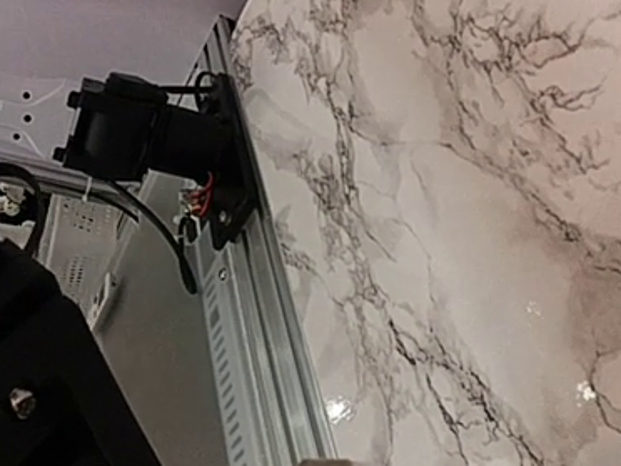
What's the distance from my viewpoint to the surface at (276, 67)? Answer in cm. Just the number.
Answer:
47.8
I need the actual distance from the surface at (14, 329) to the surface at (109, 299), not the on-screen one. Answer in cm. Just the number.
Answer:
71.2
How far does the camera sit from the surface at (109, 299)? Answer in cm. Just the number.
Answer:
78.5
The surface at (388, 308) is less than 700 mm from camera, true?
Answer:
Yes
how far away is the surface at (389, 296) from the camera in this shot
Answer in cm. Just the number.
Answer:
29.3
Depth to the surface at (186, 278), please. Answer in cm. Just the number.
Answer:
53.8
